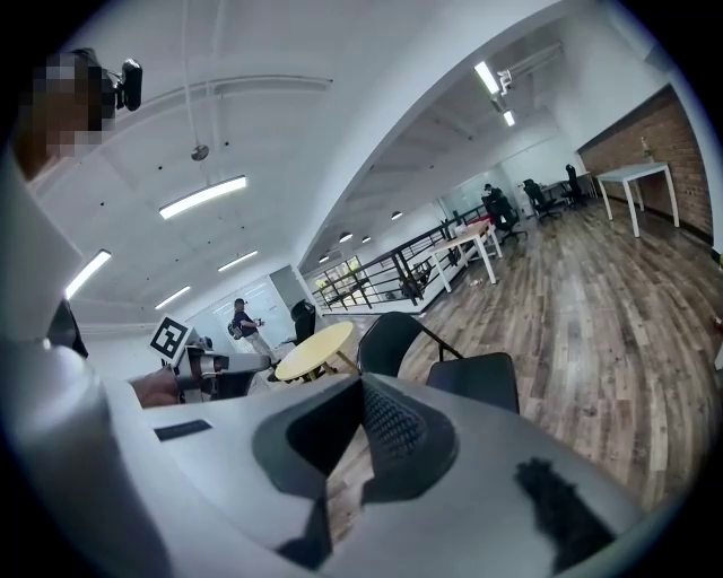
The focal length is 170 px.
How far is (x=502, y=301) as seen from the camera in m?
1.55

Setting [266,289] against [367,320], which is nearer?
[367,320]

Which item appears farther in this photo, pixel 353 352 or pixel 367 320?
pixel 367 320

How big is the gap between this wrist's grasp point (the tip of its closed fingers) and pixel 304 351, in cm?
109.2

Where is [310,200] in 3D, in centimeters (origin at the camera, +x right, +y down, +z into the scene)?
(-114.2, -189.7, 319.7)

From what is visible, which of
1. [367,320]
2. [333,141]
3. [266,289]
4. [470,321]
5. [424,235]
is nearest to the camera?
[470,321]

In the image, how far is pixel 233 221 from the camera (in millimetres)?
3682

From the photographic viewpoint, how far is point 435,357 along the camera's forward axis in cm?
141.1

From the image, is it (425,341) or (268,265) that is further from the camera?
(268,265)

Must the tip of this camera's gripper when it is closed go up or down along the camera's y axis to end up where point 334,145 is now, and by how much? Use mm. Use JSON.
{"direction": "up", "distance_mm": 2158}

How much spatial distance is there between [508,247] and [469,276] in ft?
4.27

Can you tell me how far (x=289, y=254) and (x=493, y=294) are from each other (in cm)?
589.6

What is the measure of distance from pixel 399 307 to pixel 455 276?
4.338ft

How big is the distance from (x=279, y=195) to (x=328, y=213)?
6.394 feet

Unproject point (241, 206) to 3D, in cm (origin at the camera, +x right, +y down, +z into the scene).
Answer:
(-297.0, -205.3, 329.4)

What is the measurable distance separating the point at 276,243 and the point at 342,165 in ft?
14.16

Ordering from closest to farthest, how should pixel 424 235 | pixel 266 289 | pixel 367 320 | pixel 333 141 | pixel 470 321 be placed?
1. pixel 470 321
2. pixel 333 141
3. pixel 424 235
4. pixel 367 320
5. pixel 266 289

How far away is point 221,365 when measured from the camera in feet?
0.68

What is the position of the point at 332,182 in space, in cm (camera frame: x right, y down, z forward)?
(-52.0, -176.2, 243.9)

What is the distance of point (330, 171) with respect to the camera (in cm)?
233.5

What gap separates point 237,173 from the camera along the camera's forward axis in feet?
7.53

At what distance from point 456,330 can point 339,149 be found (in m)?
2.75

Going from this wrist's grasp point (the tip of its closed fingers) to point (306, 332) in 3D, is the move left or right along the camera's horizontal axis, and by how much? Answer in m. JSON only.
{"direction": "left", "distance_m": 0.583}

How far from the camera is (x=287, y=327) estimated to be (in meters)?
5.43

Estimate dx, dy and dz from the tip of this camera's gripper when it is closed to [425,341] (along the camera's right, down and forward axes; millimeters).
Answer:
(651, 483, 1611)

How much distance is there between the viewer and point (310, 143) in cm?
224.6

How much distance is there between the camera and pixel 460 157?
4.46 m
